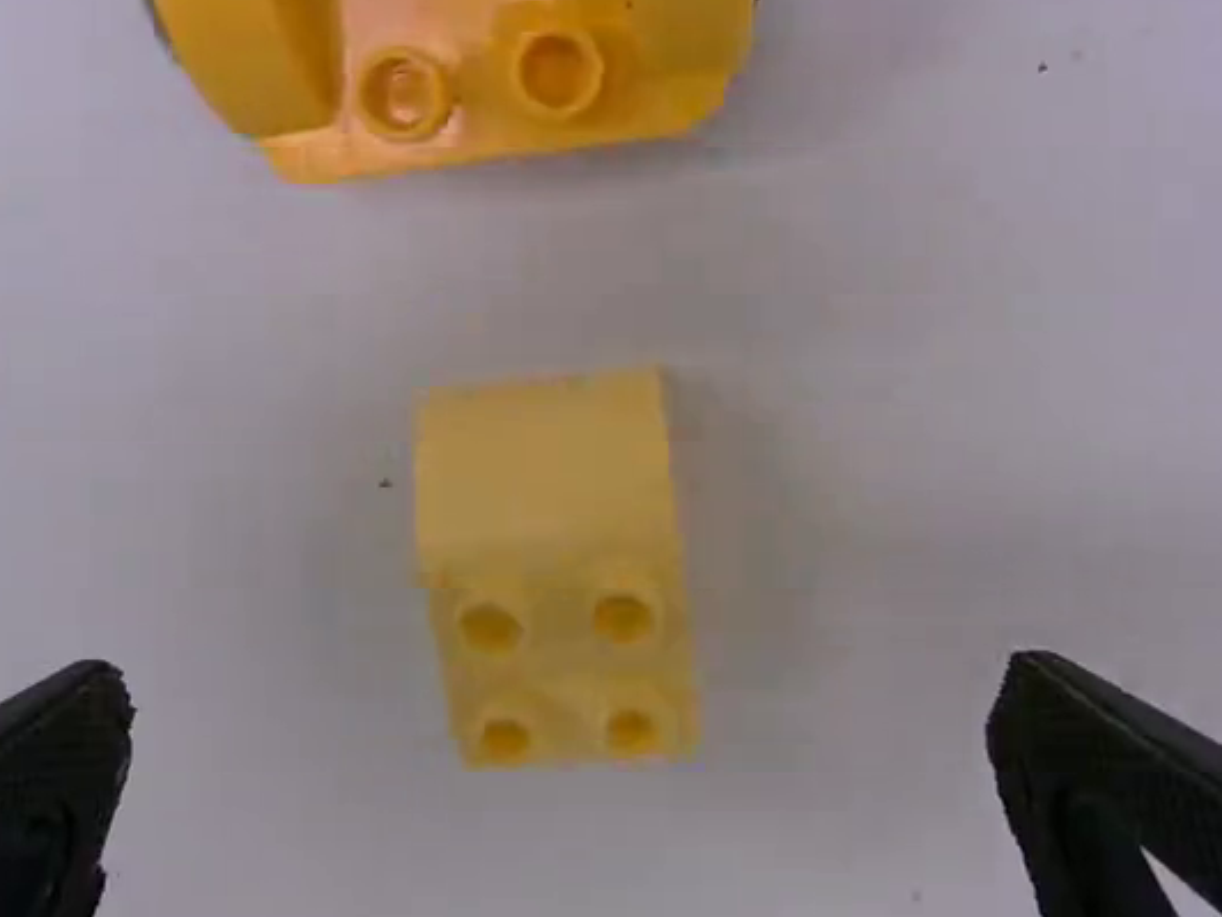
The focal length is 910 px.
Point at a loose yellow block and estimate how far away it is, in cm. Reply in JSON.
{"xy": [552, 561], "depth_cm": 10.9}
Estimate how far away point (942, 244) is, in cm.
11.6
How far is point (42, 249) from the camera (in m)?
0.121
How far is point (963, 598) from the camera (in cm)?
13.1
